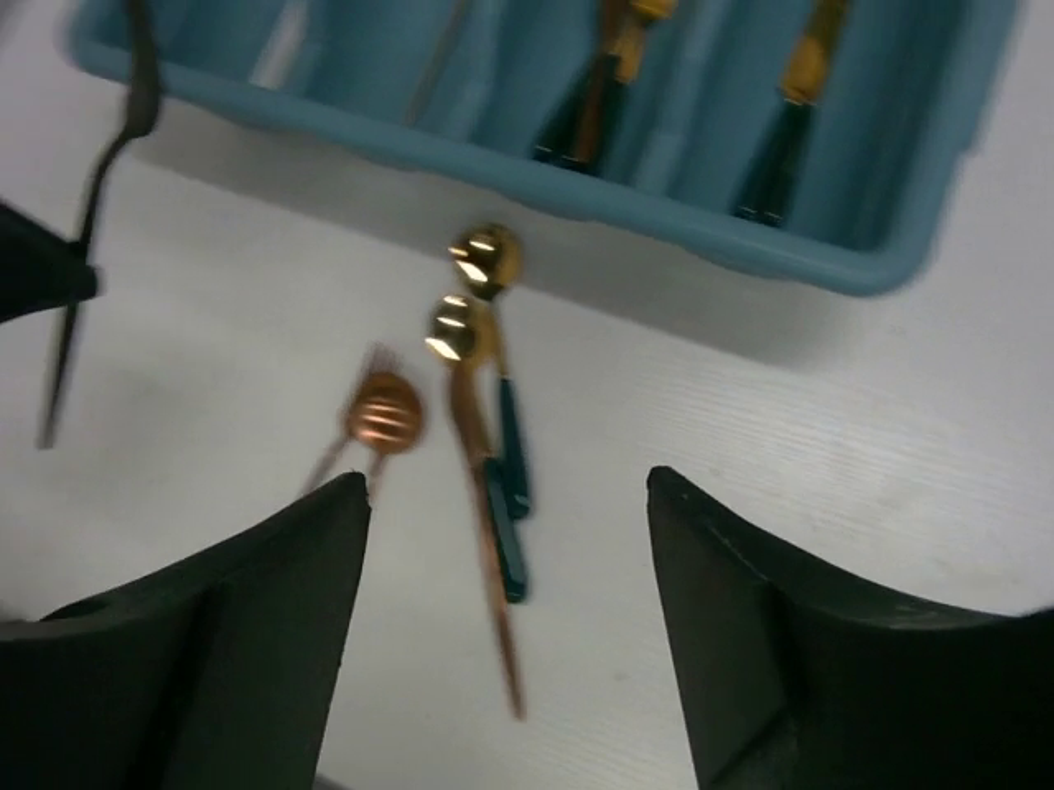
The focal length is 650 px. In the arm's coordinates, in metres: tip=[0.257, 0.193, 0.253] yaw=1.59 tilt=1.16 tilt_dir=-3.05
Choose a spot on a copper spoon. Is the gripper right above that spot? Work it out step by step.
Copper spoon: at (382, 410)
Spot straight below the gripper: (593, 544)
Offset right in the picture ≈ -0.120 m
Offset up in the picture ≈ 0.078 m
Picture right, in the arm's axes = (cos(yaw), sin(yaw)) = (cos(1.59), sin(1.59)) = (-0.019, 1.000)
Picture up, in the arm's axes = (-sin(yaw), cos(yaw)) = (-1.000, -0.019)
Move = offset right × picture right + offset up × picture up = -0.120 × (-0.019, 1.000) + 0.078 × (-1.000, -0.019) = (-0.076, -0.121) m
Goal = tip + move = (0.257, 0.193) + (-0.076, -0.121) = (0.181, 0.072) m
Distance to move = √((-0.076)² + (-0.121)²) = 0.143 m
Lined up (within 0.02 m)? 0.143 ≥ 0.02, so no
